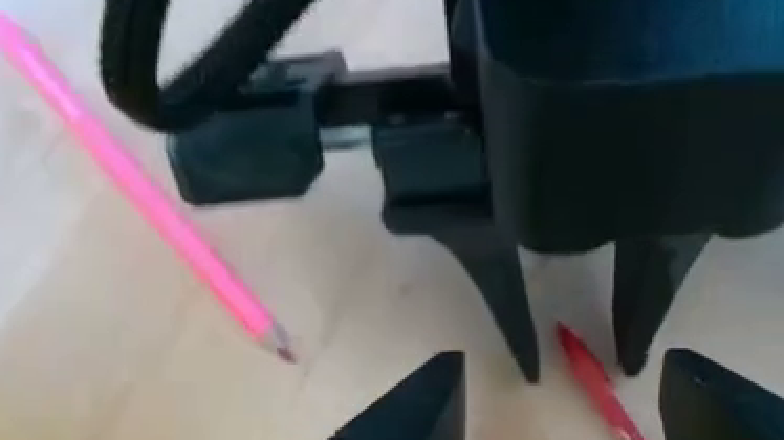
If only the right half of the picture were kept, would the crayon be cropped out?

no

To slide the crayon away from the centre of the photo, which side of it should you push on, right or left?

left

